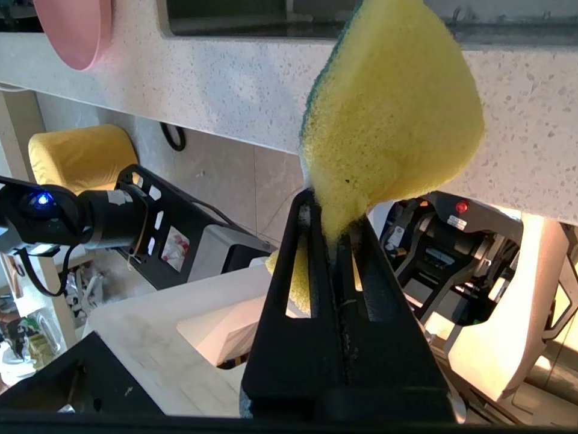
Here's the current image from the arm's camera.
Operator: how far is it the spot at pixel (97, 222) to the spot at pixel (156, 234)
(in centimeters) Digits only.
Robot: 8.8
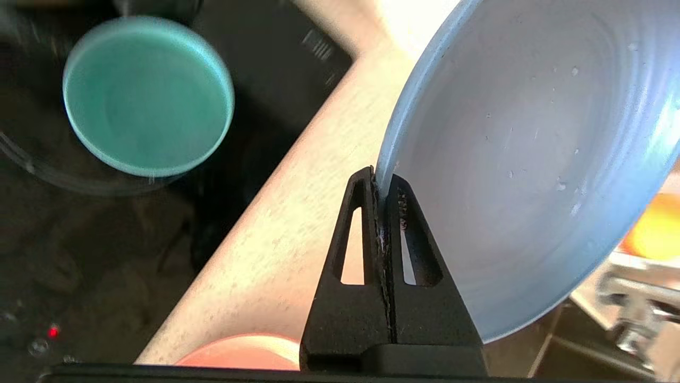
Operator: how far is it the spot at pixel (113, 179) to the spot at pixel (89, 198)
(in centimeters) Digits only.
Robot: 2.5
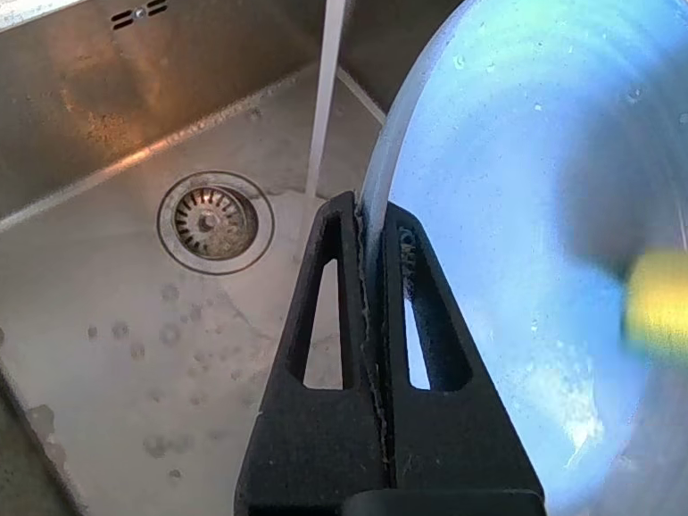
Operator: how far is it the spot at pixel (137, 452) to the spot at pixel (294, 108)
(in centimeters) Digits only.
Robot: 40.6
